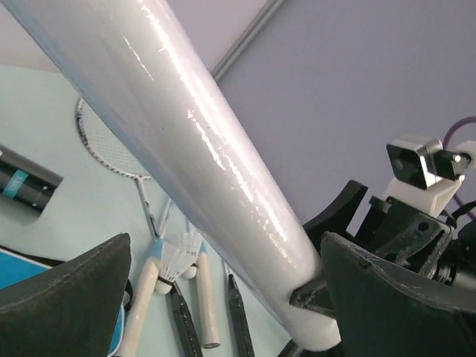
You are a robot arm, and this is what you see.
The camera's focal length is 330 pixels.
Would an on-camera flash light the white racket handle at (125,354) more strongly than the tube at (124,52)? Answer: no
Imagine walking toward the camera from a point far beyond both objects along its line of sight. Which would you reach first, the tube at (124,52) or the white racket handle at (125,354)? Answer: the white racket handle
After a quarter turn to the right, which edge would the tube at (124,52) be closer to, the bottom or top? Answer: top
